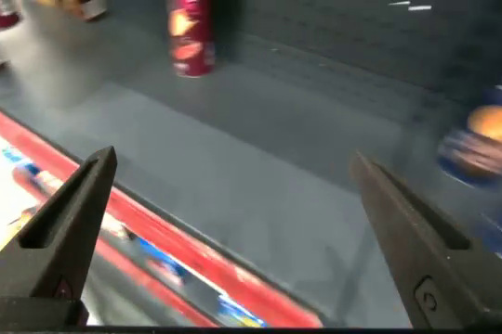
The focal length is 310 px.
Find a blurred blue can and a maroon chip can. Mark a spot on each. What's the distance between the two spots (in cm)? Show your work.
Blurred blue can: at (475, 152), depth ≈ 33.8 cm
Maroon chip can: at (191, 37), depth ≈ 42.0 cm
Offset across the image ≈ 36.2 cm
Depth offset = 42.0 − 33.8 = 8.2 cm
Total distance = √(offset across the image² + depth offset²) = √(36.2² + 8.2²) = 37.1 cm
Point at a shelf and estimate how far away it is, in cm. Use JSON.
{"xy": [270, 121], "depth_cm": 38.9}
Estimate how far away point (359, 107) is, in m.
0.395
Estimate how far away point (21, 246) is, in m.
0.076
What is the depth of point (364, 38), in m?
0.357
